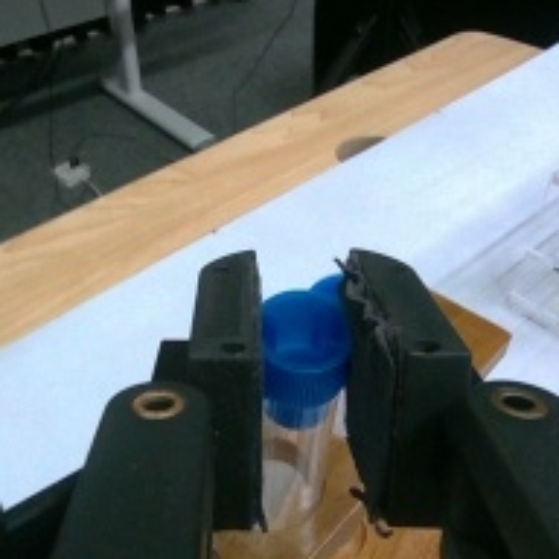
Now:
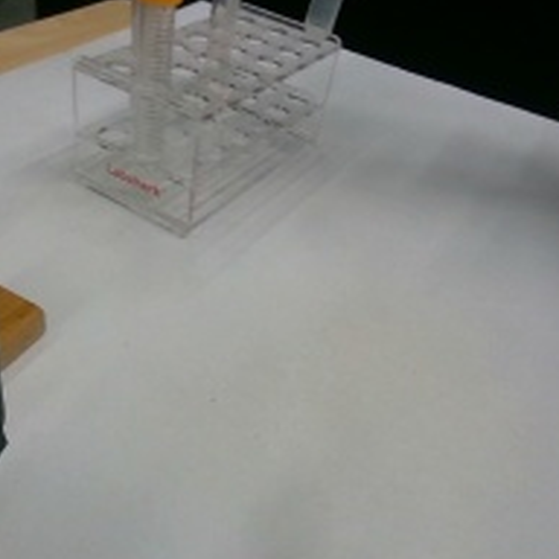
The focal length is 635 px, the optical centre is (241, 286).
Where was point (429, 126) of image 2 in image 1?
out of view
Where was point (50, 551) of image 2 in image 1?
out of view
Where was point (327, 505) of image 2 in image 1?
out of view
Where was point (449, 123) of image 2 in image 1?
out of view
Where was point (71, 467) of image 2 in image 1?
out of view
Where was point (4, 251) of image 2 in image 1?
hidden
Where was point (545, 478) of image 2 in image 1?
out of view
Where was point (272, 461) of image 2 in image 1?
out of view
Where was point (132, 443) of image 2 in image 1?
out of view
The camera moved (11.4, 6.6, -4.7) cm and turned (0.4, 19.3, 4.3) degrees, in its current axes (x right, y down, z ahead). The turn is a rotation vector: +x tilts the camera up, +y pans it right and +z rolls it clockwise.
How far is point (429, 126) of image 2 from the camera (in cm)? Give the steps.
In image 1: out of view, so can't triangulate
Estimated depth ~ 49.0 cm
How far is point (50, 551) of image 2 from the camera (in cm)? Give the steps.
In image 1: out of view, so can't triangulate
Estimated depth ~ 20.3 cm
